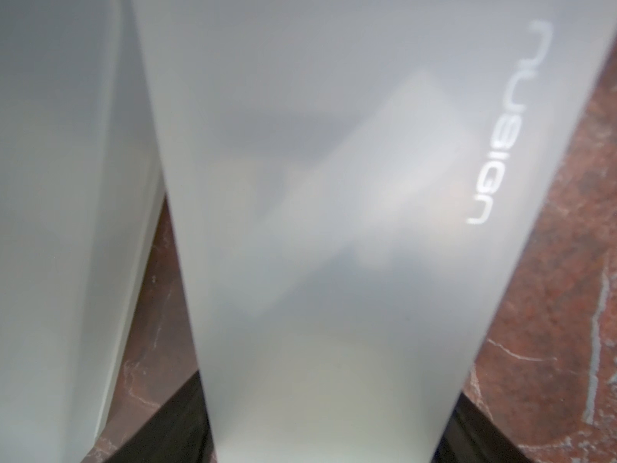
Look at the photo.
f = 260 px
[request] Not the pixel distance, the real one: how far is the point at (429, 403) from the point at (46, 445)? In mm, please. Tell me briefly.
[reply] About 141mm, straight-line.
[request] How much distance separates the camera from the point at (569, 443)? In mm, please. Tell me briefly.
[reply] About 101mm from the camera.
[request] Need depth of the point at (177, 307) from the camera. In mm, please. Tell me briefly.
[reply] It's 100mm away.
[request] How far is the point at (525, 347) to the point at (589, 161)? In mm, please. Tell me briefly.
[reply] About 58mm.
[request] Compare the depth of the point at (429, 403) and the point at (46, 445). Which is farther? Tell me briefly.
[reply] That would be the point at (46, 445).
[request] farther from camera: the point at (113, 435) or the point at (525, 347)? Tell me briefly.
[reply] The point at (113, 435) is more distant.
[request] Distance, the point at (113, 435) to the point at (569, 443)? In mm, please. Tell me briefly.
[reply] Just about 218mm.
